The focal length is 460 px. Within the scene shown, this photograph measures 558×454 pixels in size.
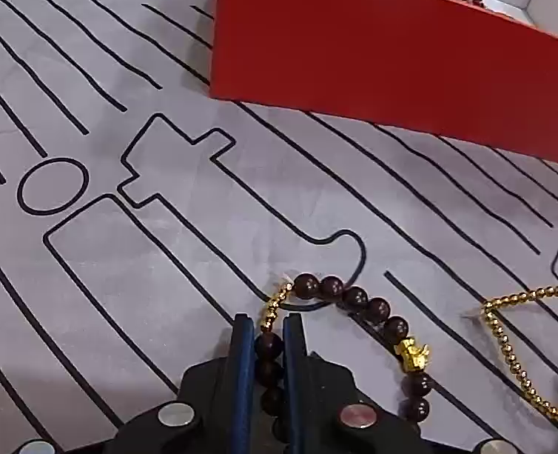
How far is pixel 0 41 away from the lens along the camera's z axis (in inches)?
7.12

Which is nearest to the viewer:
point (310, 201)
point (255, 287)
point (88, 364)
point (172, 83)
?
point (88, 364)

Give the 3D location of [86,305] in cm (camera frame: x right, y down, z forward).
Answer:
(-5.7, 2.4, 12.6)

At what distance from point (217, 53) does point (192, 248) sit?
0.074 metres

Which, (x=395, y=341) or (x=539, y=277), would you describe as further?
(x=539, y=277)

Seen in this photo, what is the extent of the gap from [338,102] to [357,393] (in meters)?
0.122

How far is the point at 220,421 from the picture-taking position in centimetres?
8.1

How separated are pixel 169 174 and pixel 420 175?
9.7 centimetres

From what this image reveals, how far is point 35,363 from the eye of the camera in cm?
11.4

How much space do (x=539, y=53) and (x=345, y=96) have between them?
81 millimetres

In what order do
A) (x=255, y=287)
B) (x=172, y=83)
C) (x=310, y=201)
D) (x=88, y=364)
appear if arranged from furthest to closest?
(x=172, y=83) > (x=310, y=201) > (x=255, y=287) > (x=88, y=364)

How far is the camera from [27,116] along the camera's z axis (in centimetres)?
16.0

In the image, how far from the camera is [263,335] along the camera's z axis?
0.128 metres

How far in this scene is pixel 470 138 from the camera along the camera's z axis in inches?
7.49

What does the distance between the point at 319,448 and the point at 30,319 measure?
9.4 centimetres

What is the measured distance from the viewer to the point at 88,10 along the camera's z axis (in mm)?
203

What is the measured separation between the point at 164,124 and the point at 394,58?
0.299 ft

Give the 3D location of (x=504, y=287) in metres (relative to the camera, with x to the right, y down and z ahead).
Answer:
(0.084, 0.023, 0.154)

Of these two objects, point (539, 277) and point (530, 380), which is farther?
point (539, 277)

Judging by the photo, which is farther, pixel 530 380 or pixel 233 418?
pixel 530 380

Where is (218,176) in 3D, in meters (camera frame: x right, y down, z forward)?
(-0.021, -0.018, 0.160)

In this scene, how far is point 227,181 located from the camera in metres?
0.159

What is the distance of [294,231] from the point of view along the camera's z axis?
0.501 ft
